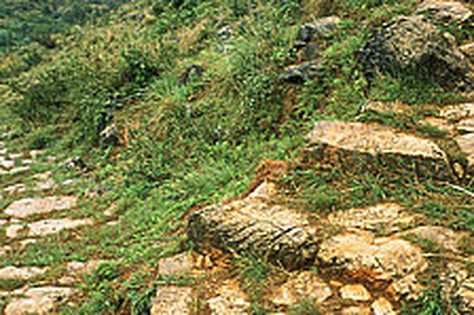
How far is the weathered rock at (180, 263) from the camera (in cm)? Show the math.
Opposite edges: (157, 269), (204, 260)
True size ≈ 27.2 cm
Apparent size = √((204 − 157)² + (269 − 260)²) = 48 px
Focal length ≈ 450 px
Distance = focal length × true size / apparent size = 450 × 27.2 / 48 = 255.0 cm
